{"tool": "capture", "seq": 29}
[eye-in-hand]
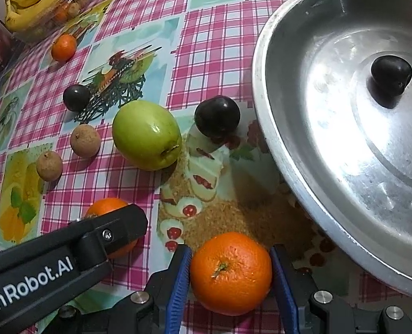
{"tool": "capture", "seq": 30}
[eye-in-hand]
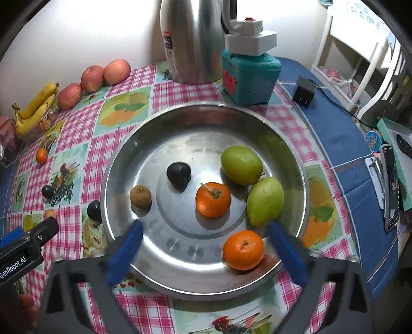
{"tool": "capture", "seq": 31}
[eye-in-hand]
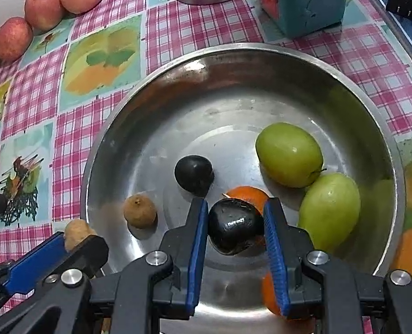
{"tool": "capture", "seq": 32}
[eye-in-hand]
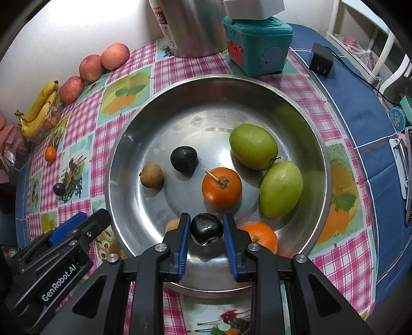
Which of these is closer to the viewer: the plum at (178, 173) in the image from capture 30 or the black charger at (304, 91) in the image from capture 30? The plum
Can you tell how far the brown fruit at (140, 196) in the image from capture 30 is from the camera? 161 millimetres
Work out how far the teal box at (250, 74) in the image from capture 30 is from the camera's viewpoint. 183 millimetres
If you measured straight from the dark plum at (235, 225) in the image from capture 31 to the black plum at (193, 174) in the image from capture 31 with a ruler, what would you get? 85 millimetres
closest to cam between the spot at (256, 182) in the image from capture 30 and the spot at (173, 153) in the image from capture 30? The spot at (256, 182) in the image from capture 30
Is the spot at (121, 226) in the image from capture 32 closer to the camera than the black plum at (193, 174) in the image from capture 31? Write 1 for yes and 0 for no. 1
